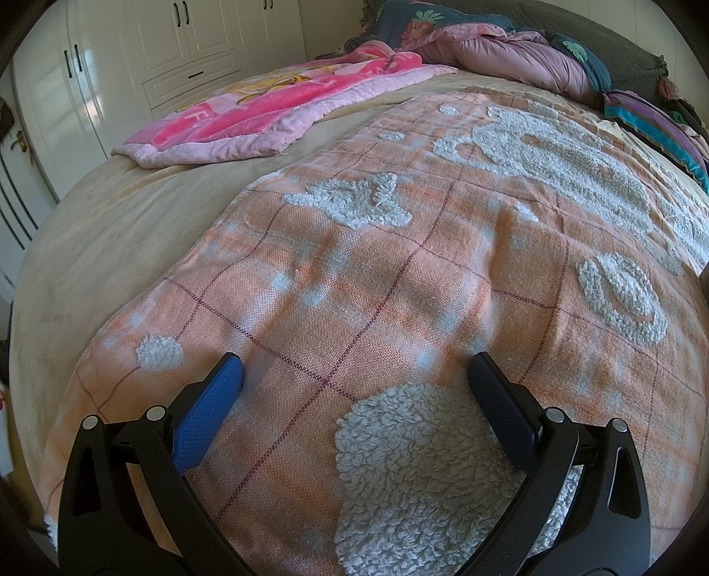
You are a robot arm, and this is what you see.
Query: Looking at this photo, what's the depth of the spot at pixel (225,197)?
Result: Approximately 18.0 centimetres.
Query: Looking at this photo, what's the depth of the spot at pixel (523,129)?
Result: Approximately 24.5 centimetres.
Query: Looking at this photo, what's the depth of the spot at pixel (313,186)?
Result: Approximately 17.0 centimetres.
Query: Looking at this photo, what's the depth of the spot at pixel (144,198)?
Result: Approximately 21.6 centimetres.
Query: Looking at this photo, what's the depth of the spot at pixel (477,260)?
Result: Approximately 11.8 centimetres.
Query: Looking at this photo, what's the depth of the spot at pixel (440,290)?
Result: Approximately 10.8 centimetres.
